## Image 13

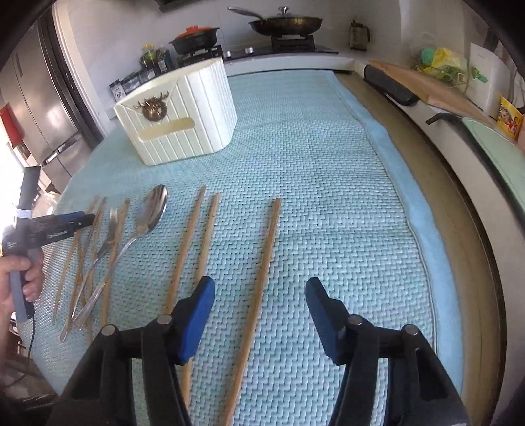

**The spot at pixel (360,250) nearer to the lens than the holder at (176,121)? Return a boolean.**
True

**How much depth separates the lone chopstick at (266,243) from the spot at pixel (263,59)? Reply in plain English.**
It's 30.0 cm farther away.

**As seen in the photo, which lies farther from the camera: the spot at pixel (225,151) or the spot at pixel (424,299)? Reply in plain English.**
Looks like the spot at pixel (225,151).

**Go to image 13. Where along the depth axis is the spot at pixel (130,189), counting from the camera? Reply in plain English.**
I'd say 26.6 cm.

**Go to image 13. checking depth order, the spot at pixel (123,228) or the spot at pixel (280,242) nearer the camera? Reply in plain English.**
The nearer one is the spot at pixel (280,242).

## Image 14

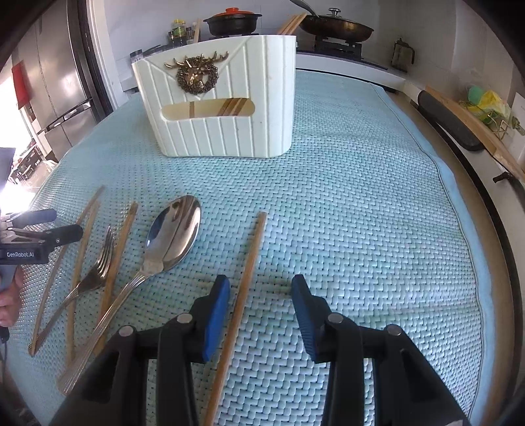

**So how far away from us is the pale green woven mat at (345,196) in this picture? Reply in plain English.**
The camera is 16.5 cm from the pale green woven mat at (345,196).

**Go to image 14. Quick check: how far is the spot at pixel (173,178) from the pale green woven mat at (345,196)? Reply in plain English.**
About 16.5 cm.

